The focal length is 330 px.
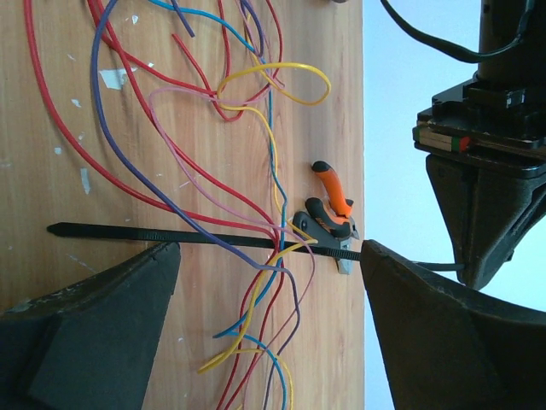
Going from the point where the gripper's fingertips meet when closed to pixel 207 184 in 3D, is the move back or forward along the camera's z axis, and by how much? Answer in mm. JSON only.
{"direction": "forward", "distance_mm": 31}

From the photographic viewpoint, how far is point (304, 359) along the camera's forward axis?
311 mm

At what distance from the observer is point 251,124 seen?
0.726ft

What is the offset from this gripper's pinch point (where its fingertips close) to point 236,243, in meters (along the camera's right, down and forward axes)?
(-0.014, 0.005, 0.052)

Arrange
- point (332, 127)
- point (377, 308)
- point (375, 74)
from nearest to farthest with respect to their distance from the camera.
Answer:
point (377, 308) < point (332, 127) < point (375, 74)

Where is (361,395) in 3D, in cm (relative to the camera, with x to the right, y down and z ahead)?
(15.2, 32.2, 55.0)

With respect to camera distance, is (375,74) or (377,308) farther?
(375,74)

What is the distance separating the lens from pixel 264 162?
0.784ft

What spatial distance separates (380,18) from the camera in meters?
0.549

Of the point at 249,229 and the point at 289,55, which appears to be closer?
the point at 249,229

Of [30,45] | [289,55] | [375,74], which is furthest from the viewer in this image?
[375,74]

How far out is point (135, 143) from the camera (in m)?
0.137

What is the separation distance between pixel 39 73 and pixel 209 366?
0.501 ft

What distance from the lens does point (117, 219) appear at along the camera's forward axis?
129mm

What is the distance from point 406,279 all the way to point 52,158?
118 millimetres

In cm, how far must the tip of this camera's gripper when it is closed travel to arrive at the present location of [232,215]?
5.6

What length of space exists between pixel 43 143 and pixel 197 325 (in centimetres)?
11.3

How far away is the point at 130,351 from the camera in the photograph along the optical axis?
3.93 inches

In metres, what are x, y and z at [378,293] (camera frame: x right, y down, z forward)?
(0.041, 0.035, 0.126)

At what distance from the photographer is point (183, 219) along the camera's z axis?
0.534ft

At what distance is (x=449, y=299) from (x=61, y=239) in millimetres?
117

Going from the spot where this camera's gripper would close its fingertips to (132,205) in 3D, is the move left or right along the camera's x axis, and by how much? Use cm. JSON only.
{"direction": "left", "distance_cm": 5.0}

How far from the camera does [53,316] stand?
0.066m

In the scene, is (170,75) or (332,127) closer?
(170,75)

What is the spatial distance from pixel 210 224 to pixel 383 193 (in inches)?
17.47

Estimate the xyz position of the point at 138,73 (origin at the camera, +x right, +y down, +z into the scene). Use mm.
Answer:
(-55, -54, 138)

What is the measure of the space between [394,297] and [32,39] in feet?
0.462
